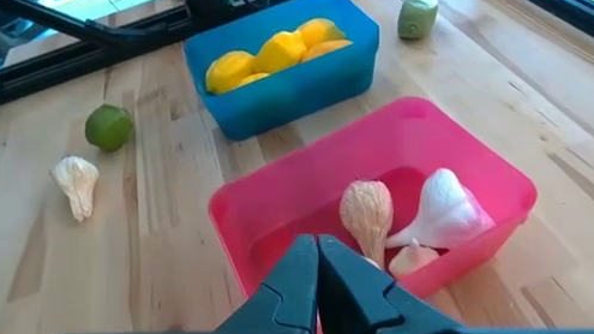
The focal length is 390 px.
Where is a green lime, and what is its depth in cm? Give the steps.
Position in the image: (111, 123)
Opposite edges: (98, 147), (118, 107)
Apparent size = √((118 - 98)² + (147 - 107)²) = 45 px
Actual size ≈ 4.9 cm
Depth = focal length · actual size / apparent size = 390 · 4.9 / 45 = 42.5 cm
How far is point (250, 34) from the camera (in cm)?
45.2
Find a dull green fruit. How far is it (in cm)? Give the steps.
Position in the image: (417, 19)
Opposite edges: (399, 17), (436, 17)
Apparent size = 436 - 399 = 37 px
Actual size ≈ 4.1 cm
Depth = focal length · actual size / apparent size = 390 · 4.1 / 37 = 43.2 cm
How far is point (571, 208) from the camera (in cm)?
28.8
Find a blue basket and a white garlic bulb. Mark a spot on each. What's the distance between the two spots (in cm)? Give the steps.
Blue basket: pixel (257, 107), depth ≈ 37.9 cm
White garlic bulb: pixel (76, 173), depth ≈ 38.2 cm
Gap in the image plane ≈ 19.0 cm
Depth gap = 38.2 - 37.9 = 0.3 cm
Straight-line distance = √(gap in the image plane² + depth gap²) = √(19.0² + 0.3²) = 19.0 cm
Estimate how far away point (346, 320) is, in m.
0.075
